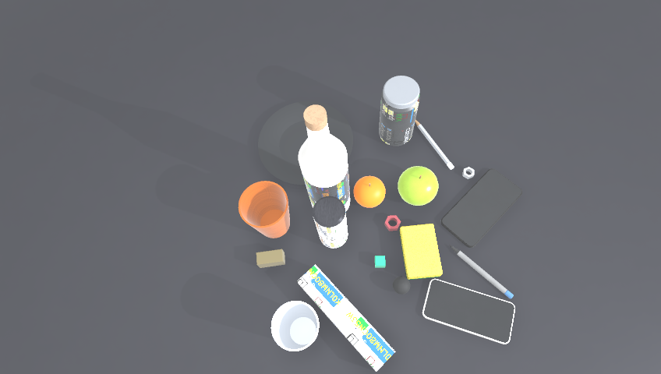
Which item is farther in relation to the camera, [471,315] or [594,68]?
[594,68]

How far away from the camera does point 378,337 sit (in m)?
0.679

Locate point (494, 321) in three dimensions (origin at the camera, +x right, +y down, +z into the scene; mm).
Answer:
(274, 225, 703)

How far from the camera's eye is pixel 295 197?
826 millimetres

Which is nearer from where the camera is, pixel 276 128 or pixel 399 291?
pixel 399 291

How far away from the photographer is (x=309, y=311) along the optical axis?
2.213ft

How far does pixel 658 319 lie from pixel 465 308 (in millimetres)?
312

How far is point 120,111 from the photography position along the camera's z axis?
0.939m

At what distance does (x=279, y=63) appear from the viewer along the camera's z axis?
0.962 meters

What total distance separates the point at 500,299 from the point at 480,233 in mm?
119

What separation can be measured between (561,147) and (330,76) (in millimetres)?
496

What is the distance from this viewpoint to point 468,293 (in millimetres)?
724

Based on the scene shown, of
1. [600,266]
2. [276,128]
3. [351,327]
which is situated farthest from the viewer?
[276,128]

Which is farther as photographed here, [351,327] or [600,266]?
[600,266]

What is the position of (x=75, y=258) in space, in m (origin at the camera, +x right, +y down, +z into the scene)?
(-0.488, 0.137, 0.807)

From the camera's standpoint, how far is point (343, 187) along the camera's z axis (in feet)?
2.291

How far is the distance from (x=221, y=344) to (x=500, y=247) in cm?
52.1

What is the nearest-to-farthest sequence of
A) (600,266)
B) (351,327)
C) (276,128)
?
(351,327) → (600,266) → (276,128)

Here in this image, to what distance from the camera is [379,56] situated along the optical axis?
0.950 m

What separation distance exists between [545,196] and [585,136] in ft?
0.533

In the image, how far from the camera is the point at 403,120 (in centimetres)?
76.2

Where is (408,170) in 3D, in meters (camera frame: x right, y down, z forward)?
(0.142, -0.031, 0.771)

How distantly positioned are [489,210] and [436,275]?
6.45 inches
